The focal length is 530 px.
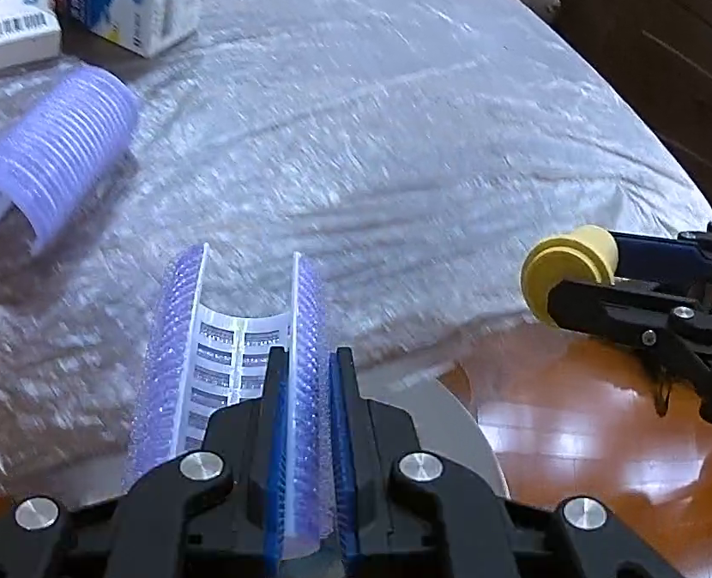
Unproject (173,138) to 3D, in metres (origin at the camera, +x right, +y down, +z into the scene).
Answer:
(-0.076, -0.063, 0.206)

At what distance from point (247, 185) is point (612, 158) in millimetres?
243

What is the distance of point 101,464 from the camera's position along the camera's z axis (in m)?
0.13

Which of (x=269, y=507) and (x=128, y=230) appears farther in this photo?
(x=128, y=230)

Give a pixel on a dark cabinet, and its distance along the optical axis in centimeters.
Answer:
(698, 9), 84.5 centimeters

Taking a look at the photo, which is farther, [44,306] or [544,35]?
[544,35]

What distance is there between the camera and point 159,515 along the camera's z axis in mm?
65

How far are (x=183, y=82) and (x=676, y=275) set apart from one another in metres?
0.24

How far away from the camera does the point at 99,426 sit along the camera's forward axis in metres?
0.14

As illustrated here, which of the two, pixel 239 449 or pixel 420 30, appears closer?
pixel 239 449

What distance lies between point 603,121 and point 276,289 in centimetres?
28.7

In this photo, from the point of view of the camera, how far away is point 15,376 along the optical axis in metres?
0.14

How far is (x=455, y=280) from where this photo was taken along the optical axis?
21.3 centimetres

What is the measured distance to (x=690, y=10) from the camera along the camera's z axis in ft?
2.80

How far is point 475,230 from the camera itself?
232 millimetres

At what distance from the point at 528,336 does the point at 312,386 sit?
126 millimetres

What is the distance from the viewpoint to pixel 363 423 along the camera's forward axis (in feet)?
0.31

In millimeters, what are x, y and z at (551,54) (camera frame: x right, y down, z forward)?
(163, -187, 381)

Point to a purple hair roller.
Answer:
(228, 352)
